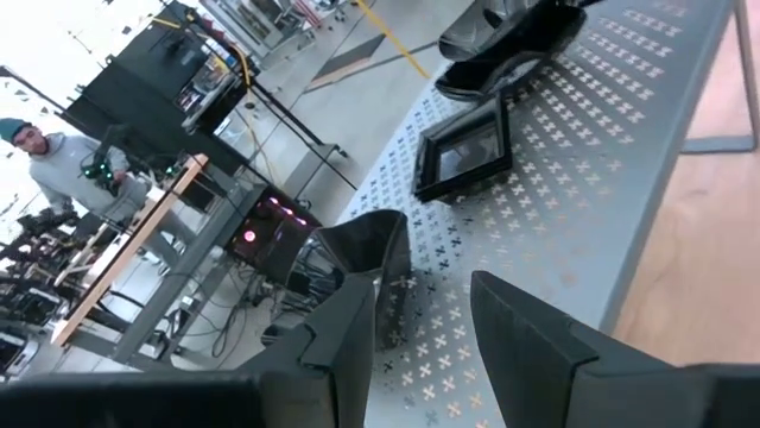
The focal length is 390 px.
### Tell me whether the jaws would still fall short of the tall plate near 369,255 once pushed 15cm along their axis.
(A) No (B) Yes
A

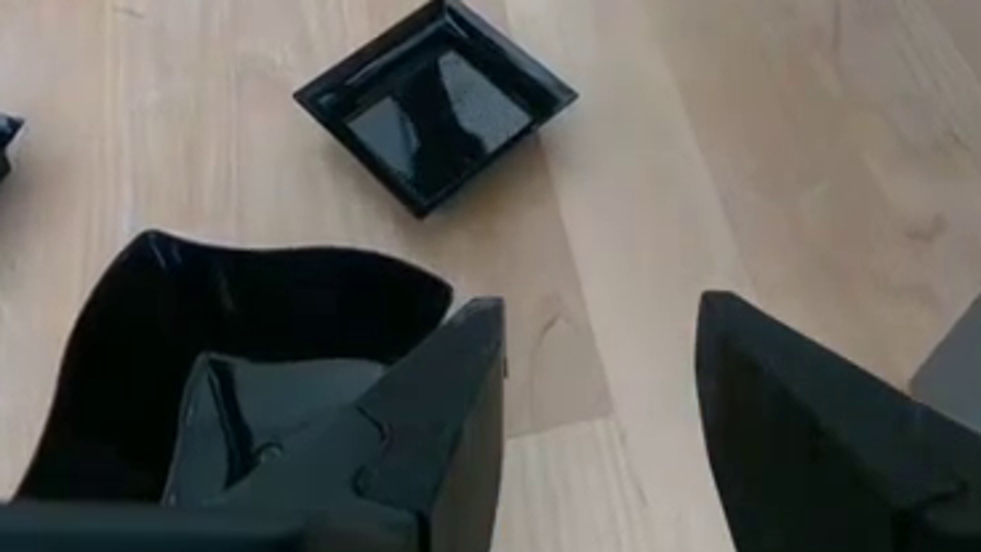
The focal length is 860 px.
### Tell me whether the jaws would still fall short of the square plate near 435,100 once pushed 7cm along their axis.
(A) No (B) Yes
B

